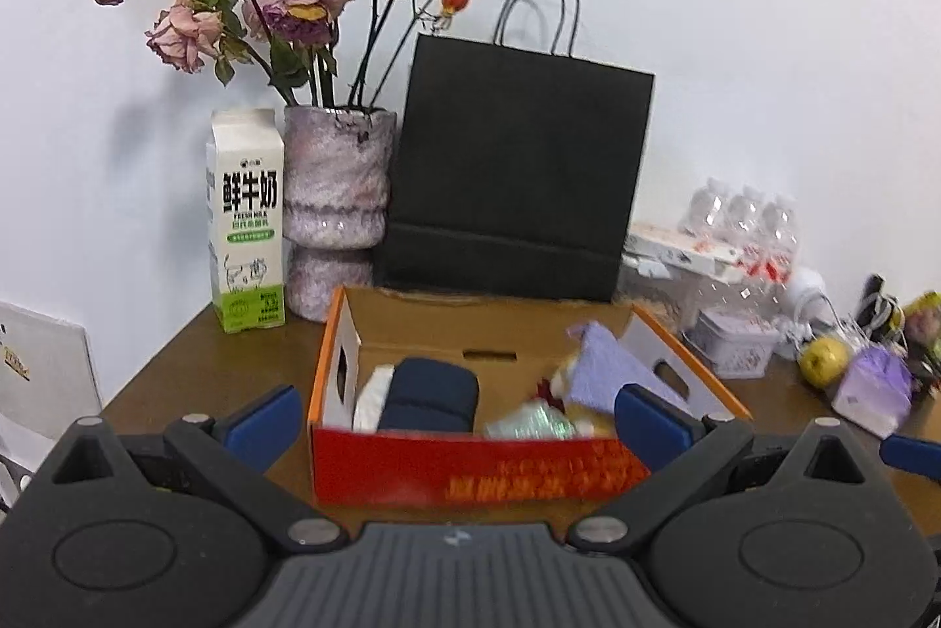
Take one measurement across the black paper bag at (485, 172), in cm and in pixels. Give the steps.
True size ~ 25.2 cm
Edge pixels: (395, 155), (633, 202)
Size in pixels = sqrt((633 - 395)**2 + (202 - 155)**2) = 243 px
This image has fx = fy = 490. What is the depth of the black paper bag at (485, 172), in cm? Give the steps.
Distance from the camera = focal length * true size / size in pixels = 490 * 25.2 / 243 = 50.8 cm
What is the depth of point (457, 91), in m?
0.47
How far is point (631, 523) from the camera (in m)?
0.06
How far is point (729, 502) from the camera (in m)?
0.06
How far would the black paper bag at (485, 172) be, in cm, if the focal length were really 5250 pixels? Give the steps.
Distance from the camera = focal length * true size / size in pixels = 5250 * 25.2 / 243 = 544.4 cm
